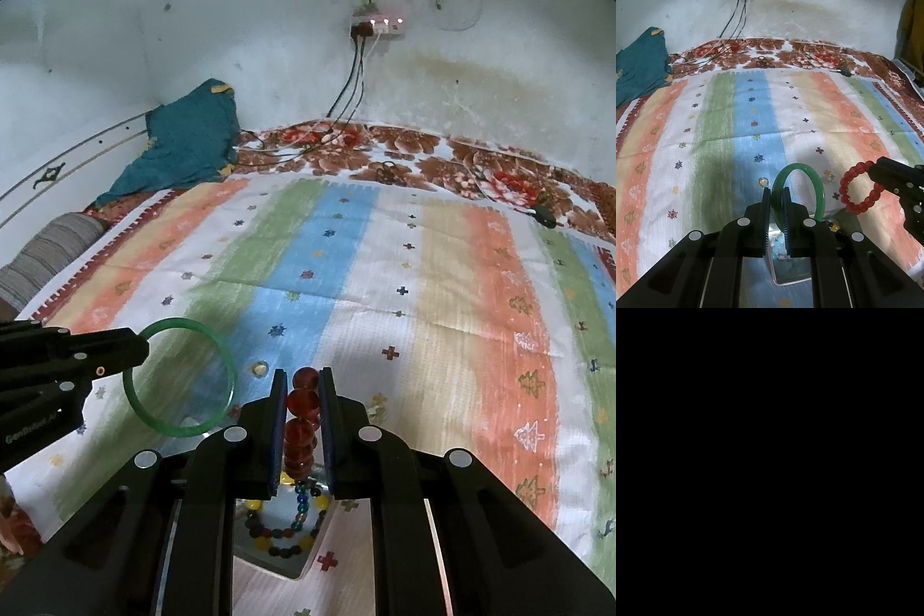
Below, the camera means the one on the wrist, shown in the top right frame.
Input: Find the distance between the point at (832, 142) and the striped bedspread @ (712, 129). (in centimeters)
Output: Around 31.5 centimeters.
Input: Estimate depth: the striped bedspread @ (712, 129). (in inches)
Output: It's about 15.4 inches away.
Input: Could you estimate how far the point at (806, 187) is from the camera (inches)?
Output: About 12.0 inches from the camera.
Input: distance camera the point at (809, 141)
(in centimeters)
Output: Its depth is about 37.3 centimeters.
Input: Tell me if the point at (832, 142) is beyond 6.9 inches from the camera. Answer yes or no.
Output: Yes.
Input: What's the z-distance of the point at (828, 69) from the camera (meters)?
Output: Maybe 0.685 meters.
